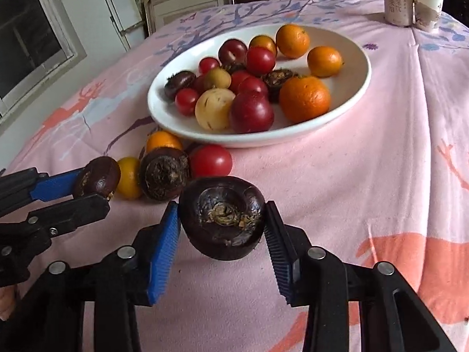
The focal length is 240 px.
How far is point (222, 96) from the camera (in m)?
0.21
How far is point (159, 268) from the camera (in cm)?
7.6
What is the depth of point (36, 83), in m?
1.02
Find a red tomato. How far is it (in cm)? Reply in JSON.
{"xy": [209, 159], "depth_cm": 18.1}
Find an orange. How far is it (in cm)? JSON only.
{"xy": [304, 96], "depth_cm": 18.2}
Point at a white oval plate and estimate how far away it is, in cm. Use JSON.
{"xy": [356, 61], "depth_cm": 22.5}
